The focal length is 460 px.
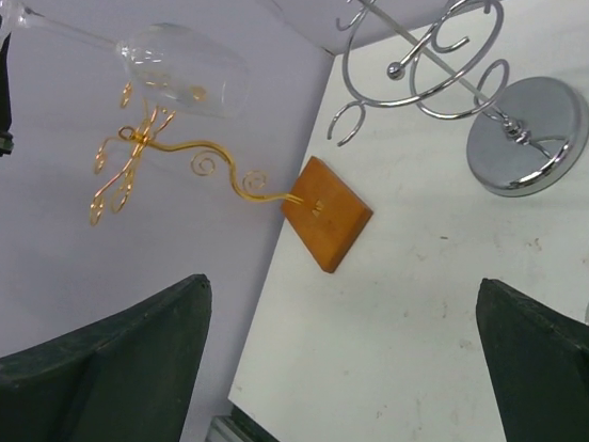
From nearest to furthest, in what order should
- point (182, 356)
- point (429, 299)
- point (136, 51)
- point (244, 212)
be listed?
point (182, 356) < point (136, 51) < point (429, 299) < point (244, 212)

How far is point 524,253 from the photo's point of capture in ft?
1.572

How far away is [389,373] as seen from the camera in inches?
22.71

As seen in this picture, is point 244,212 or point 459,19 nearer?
point 459,19

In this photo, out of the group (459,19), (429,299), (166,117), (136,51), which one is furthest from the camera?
(166,117)

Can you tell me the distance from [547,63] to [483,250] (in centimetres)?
24.4

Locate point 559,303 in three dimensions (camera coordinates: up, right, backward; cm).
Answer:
(-8.3, 26.4, -43.0)

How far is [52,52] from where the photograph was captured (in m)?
0.708

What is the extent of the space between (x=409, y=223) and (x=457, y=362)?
0.681ft

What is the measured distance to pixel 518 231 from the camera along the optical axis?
0.495m

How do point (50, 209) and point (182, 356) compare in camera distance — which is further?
point (50, 209)

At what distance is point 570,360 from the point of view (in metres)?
0.081

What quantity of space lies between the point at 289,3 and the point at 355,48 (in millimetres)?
153

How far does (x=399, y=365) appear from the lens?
0.569 meters

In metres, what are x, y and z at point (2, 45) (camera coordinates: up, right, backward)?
(0.123, -0.202, -0.351)

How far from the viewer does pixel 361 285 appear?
67.5cm

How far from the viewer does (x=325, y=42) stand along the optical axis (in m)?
0.930

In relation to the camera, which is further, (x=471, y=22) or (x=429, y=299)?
(x=471, y=22)

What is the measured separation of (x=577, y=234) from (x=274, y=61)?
649mm

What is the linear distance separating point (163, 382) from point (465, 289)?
18.63 inches

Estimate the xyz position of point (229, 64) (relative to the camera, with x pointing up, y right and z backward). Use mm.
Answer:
(137, -55, -417)

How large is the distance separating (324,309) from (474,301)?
27.0 centimetres

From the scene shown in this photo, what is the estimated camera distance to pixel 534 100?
51.4cm
